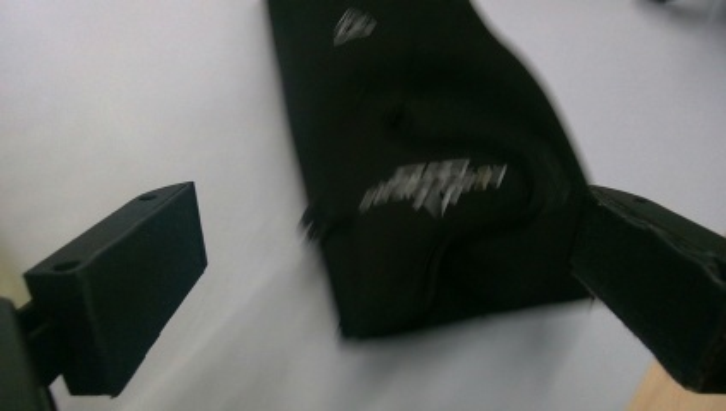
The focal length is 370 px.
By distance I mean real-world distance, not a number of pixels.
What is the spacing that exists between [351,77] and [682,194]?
0.17m

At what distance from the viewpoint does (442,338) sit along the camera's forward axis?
138 millimetres

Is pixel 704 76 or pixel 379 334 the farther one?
pixel 704 76

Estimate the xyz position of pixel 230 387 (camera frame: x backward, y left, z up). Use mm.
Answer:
(-124, 45, -61)

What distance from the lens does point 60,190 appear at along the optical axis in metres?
0.14

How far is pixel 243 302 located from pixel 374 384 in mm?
55

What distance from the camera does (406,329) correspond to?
0.13 m

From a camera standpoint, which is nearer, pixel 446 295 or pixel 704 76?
pixel 446 295

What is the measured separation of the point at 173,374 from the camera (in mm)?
124

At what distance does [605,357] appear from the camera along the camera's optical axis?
141mm

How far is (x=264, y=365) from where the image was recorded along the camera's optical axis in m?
0.13

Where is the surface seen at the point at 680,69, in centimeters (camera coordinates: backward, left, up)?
(-20.7, -17.8, 7.7)

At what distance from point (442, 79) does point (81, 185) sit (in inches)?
6.30

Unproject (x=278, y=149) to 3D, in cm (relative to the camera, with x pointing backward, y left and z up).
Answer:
(-16.2, 3.7, 2.4)

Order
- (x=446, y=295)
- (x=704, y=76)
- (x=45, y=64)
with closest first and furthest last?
(x=446, y=295)
(x=45, y=64)
(x=704, y=76)

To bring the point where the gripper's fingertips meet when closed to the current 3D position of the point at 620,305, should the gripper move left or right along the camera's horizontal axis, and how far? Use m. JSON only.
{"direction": "right", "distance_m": 0.039}

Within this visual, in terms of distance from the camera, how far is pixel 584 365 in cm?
13.9

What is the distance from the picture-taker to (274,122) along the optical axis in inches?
6.61

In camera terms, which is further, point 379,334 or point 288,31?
point 288,31

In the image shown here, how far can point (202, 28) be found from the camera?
18.5 centimetres

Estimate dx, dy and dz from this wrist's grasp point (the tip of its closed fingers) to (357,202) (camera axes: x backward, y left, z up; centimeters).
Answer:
(-2.1, 1.2, 0.3)

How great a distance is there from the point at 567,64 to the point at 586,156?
0.06m

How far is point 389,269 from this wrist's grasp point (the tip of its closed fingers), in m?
0.02

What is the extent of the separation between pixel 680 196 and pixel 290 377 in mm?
194

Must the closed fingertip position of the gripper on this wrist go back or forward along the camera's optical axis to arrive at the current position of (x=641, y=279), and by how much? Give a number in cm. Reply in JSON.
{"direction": "back", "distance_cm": 4.7}

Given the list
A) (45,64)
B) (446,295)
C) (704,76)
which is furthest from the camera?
(704,76)

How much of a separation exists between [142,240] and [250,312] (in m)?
0.08
